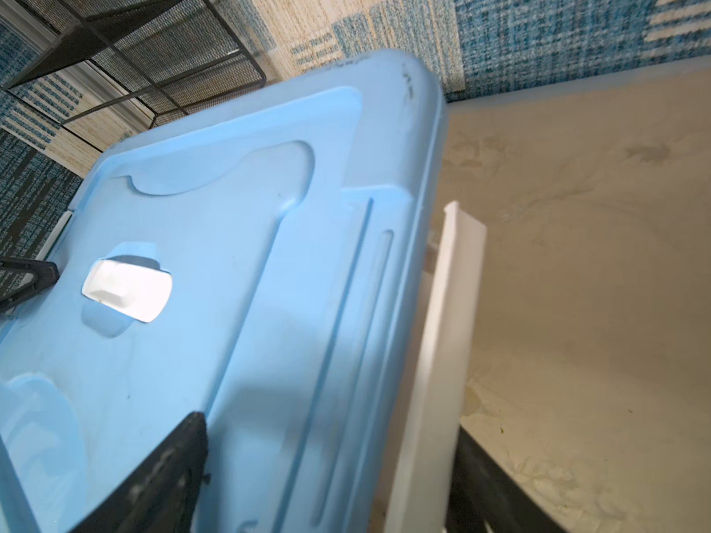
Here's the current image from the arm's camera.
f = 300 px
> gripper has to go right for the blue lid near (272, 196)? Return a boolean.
false
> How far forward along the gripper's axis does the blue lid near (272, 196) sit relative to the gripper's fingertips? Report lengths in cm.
6.9cm
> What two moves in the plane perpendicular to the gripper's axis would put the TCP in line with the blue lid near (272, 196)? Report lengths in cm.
left 1.9cm, up 5.2cm
